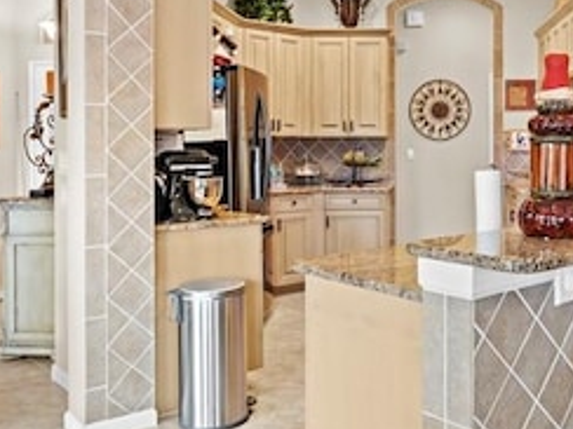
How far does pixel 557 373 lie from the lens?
1.71 m

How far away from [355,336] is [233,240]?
158 cm

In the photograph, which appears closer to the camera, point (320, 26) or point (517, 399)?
point (517, 399)

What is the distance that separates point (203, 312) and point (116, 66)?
1.14m

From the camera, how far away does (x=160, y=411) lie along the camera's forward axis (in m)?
3.33

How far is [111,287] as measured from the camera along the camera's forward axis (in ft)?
10.2

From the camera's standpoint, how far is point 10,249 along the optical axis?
13.8ft

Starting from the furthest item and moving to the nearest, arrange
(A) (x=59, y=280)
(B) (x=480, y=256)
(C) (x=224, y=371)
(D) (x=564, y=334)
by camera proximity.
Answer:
(A) (x=59, y=280) → (C) (x=224, y=371) → (D) (x=564, y=334) → (B) (x=480, y=256)

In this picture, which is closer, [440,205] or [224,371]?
[224,371]

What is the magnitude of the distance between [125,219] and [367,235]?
3437 mm

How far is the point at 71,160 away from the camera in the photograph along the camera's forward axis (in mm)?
3181

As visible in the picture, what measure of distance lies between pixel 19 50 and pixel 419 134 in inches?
213

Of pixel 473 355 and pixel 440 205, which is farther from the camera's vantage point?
pixel 440 205

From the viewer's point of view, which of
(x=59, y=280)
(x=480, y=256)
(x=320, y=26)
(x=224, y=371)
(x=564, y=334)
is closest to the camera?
(x=480, y=256)

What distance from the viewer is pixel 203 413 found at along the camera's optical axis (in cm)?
313

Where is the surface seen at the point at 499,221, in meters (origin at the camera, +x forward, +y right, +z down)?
(1.85, 0.61, 0.02)

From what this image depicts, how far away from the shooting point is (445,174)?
6.90m

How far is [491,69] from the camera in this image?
6567mm

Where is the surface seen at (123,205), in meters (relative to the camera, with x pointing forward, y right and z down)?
(3.12, -0.69, -0.06)

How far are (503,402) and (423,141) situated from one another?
549cm

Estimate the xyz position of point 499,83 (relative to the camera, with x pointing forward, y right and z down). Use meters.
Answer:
(6.48, 2.17, -1.34)

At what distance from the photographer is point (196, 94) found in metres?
3.35

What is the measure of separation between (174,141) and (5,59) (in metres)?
6.23
